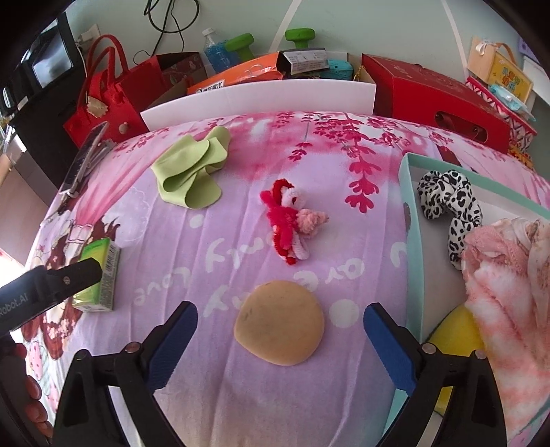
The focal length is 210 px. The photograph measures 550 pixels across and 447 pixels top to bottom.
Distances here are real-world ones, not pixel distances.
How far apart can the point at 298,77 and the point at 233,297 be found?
1.016ft

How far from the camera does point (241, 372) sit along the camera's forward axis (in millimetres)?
106

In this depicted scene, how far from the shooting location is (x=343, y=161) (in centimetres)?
18.1

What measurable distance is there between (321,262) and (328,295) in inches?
0.91

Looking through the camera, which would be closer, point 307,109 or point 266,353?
point 266,353

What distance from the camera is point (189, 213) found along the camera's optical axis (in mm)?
172

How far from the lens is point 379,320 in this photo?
0.286 feet

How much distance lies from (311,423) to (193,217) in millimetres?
175

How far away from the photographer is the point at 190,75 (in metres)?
0.383

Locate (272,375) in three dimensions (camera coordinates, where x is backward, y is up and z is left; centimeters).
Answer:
(-10.3, -7.5, 0.4)

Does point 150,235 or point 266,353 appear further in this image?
point 150,235

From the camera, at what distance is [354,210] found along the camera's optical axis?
0.153 meters

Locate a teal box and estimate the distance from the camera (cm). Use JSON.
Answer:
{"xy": [410, 240], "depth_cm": 12.3}

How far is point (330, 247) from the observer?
0.140 m

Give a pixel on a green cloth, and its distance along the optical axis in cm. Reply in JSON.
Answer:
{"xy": [189, 172], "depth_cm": 17.4}

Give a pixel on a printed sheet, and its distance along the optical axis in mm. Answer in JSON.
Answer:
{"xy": [240, 395], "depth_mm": 98}

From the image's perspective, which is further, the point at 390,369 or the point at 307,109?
the point at 307,109

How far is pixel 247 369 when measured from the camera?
0.106m

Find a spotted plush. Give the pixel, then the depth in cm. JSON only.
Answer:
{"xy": [450, 203], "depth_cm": 10.8}

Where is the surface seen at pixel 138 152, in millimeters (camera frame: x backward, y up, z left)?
(-249, 138, 213)

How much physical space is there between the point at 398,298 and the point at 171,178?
0.206 metres

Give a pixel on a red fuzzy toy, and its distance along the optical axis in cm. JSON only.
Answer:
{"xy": [290, 220], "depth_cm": 13.4}

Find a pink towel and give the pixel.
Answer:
(508, 309)
